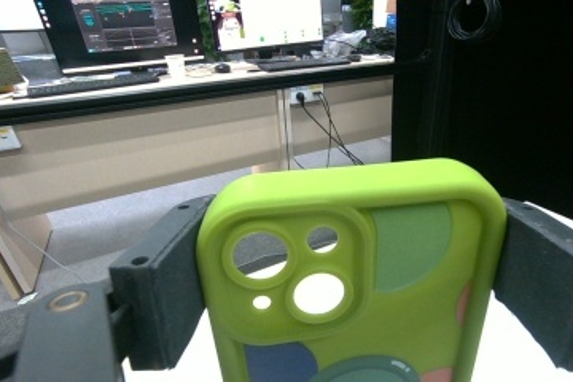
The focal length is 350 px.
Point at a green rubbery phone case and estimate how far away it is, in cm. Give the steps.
Position in the image: (411, 214)
Edge pixels: (199, 270), (494, 270)
Span in pixels = 494 - 199 = 295 px
Actual span: about 7.6 cm
Depth = focal length * actual span / span in pixels = 350 * 7.6 / 295 = 9.0 cm
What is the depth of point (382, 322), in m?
0.094
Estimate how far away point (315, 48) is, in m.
1.921
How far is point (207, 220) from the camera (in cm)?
8.1
